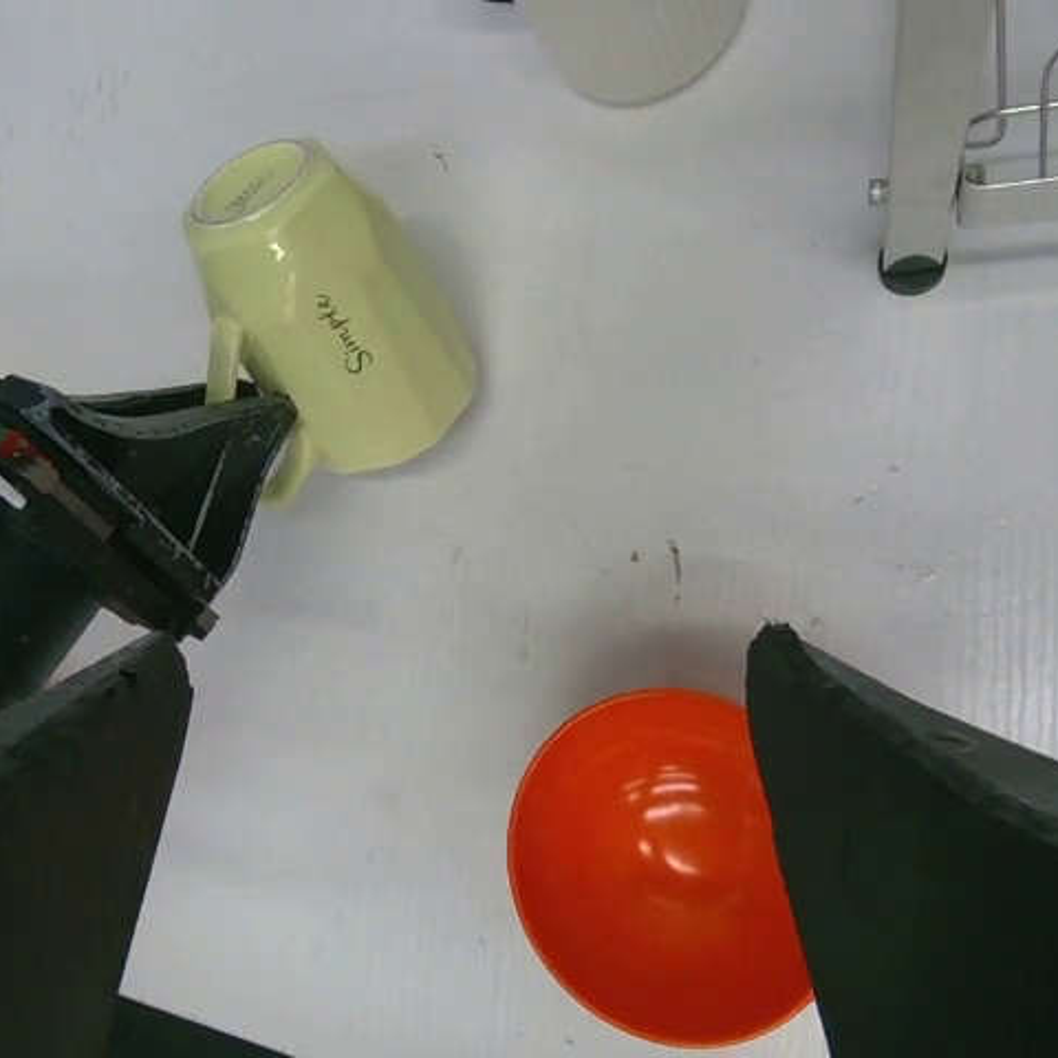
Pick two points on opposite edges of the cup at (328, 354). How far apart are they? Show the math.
True size: about 12.3 cm
Endpoints: (225, 166), (390, 465)
Apparent size = sqrt((390 - 225)^2 + (465 - 166)^2) = 342 px
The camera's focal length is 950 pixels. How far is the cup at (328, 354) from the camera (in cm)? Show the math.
Distance from the camera = focal length * true size / apparent size = 950 * 12.3 / 342 = 34.2 cm
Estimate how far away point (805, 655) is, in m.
0.127
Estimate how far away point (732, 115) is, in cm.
38.8
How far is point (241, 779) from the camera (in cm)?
44.6
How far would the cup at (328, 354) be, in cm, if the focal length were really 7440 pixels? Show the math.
Distance from the camera = focal length * true size / apparent size = 7440 * 12.3 / 342 = 267.6 cm
